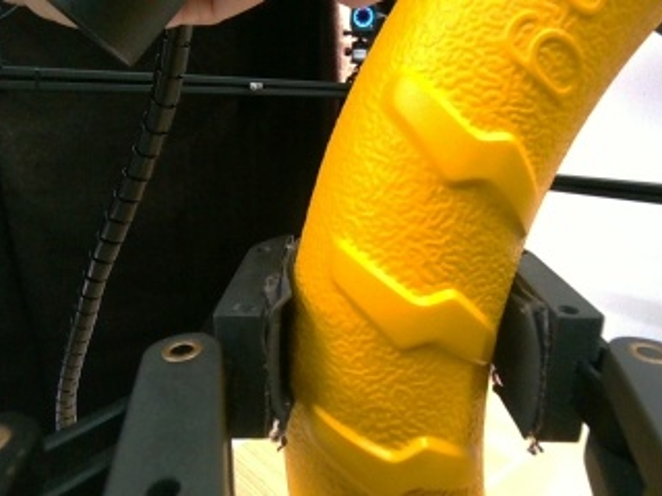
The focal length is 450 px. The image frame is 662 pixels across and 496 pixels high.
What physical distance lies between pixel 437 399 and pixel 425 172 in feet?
0.124

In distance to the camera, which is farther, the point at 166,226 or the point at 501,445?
the point at 166,226

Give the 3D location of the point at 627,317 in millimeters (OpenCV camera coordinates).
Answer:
(988, 231, 1446)

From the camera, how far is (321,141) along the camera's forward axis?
135.9cm

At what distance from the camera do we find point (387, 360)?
0.072 m

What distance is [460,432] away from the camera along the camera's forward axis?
0.076 meters

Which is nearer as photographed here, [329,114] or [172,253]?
[172,253]

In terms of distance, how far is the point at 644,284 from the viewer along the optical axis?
1.391 meters

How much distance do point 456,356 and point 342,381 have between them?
19 millimetres

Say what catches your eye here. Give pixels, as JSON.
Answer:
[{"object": "ring", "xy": [416, 269]}]

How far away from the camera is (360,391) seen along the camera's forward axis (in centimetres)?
7.4

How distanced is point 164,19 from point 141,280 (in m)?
1.092

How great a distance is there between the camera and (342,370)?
0.243 ft

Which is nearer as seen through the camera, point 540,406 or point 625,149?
point 540,406

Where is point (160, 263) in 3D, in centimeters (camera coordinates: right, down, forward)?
(-41.8, 3.8, 111.8)

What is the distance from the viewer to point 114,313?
1071mm

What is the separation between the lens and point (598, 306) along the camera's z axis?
1.497 metres

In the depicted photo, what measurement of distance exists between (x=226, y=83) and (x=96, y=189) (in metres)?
0.371
